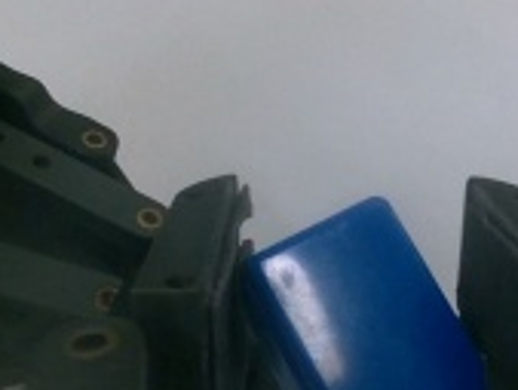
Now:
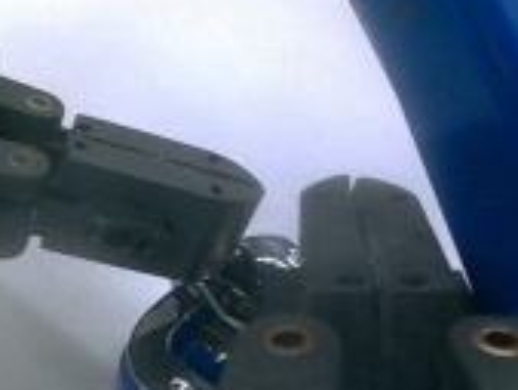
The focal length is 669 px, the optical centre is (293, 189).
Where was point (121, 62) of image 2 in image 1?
[272, 90]
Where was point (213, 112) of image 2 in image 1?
[349, 165]
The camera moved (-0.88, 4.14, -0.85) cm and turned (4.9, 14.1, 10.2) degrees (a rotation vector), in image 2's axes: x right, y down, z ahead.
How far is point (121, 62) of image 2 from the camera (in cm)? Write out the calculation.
Same point in image 1: (272, 90)
Lens distortion: small
Without the rotation = (272, 90) rotated by (-4.9, -14.1, -10.2) degrees = (91, 165)
Shift in y = 165 - 62 = 103 px
Pixels from centre = 165 - 189 = -24 px
Depth = (focal length * move down - pixels from centre * move ahead) / shift = (669 * 4.14 - (-24) * (-0.85)) / 103 = (2769.66 - 20.4) / 103 = 2749.26 / 103 = 26.7 cm
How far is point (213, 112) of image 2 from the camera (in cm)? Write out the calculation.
Same point in image 1: (349, 165)
Lens distortion: small
Without the rotation = (349, 165) rotated by (-4.9, -14.1, -10.2) degrees = (184, 227)
Shift in y = 227 - 112 = 115 px
Pixels from centre = 227 - 189 = 38 px
Depth = (focal length * move down - pixels from centre * move ahead) / shift = (669 * 4.14 - 38 * (-0.85)) / 115 = (2769.66 - (-32.3)) / 115 = 2801.96 / 115 = 24.4 cm
